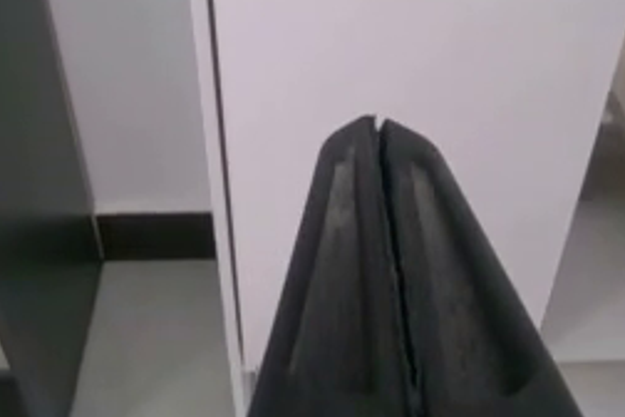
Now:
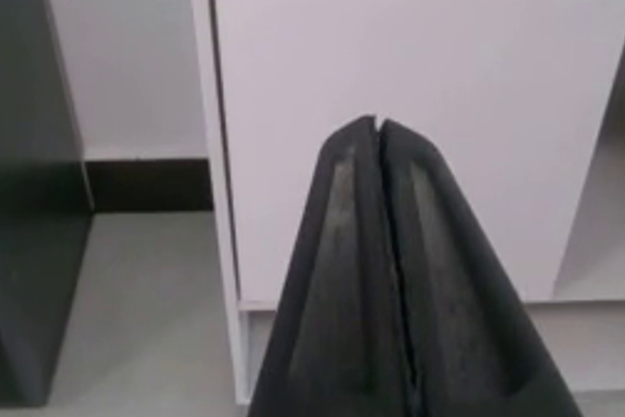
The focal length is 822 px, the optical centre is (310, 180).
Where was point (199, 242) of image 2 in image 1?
[203, 289]
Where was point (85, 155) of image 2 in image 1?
[96, 209]
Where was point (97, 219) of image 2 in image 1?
[107, 267]
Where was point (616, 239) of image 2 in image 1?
[592, 301]
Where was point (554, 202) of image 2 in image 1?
[532, 280]
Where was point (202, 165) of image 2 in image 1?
[206, 214]
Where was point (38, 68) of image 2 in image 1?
[54, 137]
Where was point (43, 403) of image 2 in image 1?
out of view
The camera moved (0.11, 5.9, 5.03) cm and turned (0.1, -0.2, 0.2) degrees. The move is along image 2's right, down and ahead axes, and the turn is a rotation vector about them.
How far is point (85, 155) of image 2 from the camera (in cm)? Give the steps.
Match in image 1: (96, 209)
Lens distortion: small
Corrected for the turn = (96, 209) rotated by (-0.1, 0.2, -0.2) degrees = (99, 211)
Parallax in y = 211 - 155 = 56 px
Pixels from centre = 211 - 180 = 31 px
Depth = (focal length * move down - pixels from centre * move ahead) / parallax = (822 * 5.9 - 31 * 5.03) / 56 = (4849.8 - 155.93) / 56 = 4693.87 / 56 = 83.8 cm
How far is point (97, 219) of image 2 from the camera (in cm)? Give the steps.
Match in image 1: (107, 267)
Lens distortion: small
Corrected for the turn = (107, 267) rotated by (-0.1, 0.2, -0.2) degrees = (110, 269)
Parallax in y = 269 - 219 = 50 px
Pixels from centre = 269 - 180 = 89 px
Depth = (focal length * move down - pixels from centre * move ahead) / parallax = (822 * 5.9 - 89 * 5.03) / 50 = (4849.8 - 447.67) / 50 = 4402.13 / 50 = 88.0 cm
